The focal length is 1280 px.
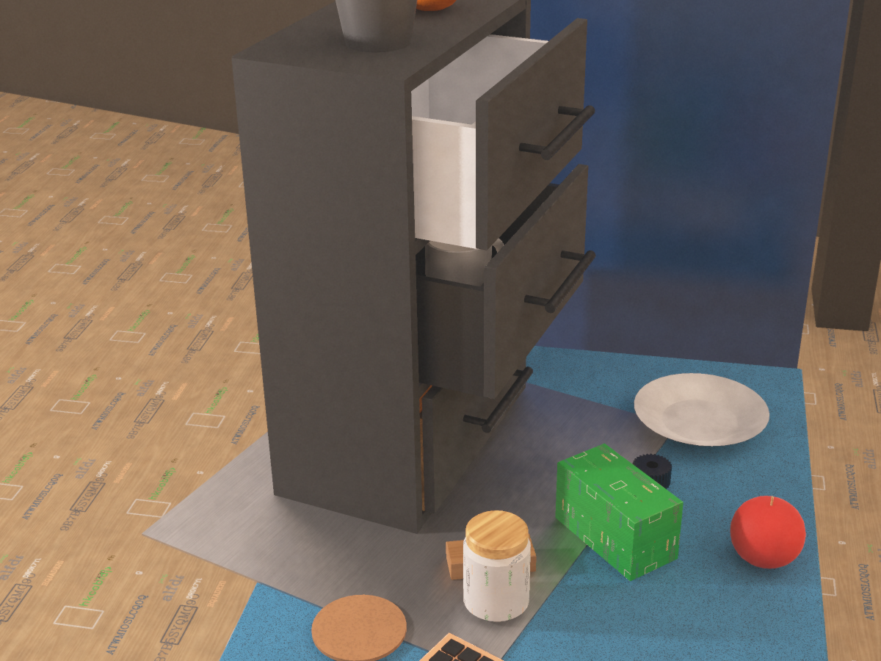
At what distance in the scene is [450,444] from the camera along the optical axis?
138.4 centimetres

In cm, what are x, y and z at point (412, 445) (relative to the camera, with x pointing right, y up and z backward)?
(-2.9, -11.9, -132.0)

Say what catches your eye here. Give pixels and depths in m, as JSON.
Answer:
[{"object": "jar", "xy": [496, 565], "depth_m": 1.214}, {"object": "coaster", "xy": [359, 629], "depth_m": 1.243}]

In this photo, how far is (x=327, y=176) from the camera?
1208mm

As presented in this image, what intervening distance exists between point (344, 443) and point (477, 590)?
226 millimetres

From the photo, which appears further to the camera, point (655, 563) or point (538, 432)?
point (538, 432)

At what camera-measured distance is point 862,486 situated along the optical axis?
9.881 ft

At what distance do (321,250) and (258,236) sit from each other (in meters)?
0.07

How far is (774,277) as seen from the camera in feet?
5.80

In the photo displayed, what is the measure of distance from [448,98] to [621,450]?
1.498ft

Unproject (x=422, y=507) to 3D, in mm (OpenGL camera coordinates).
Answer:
(-19, -191, -1386)

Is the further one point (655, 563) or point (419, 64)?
point (655, 563)

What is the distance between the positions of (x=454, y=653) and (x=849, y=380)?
2.48 meters

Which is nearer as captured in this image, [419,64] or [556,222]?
[419,64]

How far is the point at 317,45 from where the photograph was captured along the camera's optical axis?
1222mm

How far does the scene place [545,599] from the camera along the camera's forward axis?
1283 millimetres

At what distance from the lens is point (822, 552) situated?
9.203 feet

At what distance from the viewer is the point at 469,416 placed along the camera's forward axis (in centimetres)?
140.5
